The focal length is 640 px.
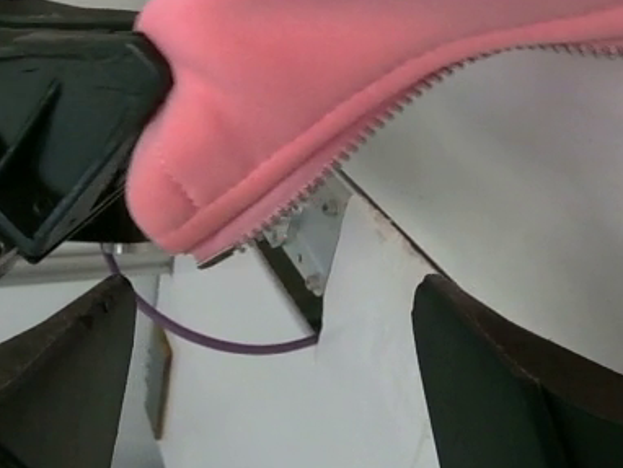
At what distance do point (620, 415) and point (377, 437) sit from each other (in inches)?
13.56

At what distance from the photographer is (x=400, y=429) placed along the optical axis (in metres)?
0.376

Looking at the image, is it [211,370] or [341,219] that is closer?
[341,219]

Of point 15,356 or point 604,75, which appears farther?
point 604,75

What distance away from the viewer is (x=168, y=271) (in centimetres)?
85.2

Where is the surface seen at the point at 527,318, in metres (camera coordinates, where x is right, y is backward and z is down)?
(0.093, -0.284, 0.036)

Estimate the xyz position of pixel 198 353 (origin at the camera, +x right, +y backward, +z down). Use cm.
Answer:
(-13.2, -74.7, 13.7)

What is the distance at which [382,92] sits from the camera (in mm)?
132

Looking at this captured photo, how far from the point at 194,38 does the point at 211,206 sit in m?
0.039

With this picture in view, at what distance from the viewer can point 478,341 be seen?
10.4cm

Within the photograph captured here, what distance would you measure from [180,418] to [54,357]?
2.608 feet

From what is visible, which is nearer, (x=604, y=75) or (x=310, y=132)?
(x=310, y=132)

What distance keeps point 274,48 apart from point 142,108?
38mm

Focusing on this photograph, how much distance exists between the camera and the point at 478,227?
1.010 ft

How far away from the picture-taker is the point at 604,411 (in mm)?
73

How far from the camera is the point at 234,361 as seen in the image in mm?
638

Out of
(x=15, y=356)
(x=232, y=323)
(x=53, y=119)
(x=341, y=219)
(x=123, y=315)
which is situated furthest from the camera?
(x=232, y=323)

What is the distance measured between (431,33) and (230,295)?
1.736 feet

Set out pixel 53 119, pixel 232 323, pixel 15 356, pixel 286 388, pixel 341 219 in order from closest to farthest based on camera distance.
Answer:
pixel 15 356
pixel 53 119
pixel 341 219
pixel 286 388
pixel 232 323

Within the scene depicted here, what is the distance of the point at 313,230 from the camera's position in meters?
0.442

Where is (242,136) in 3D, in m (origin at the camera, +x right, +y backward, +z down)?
(-0.016, -0.144, -0.022)

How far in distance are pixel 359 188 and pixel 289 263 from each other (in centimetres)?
11.7

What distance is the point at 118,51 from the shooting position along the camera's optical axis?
5.72 inches
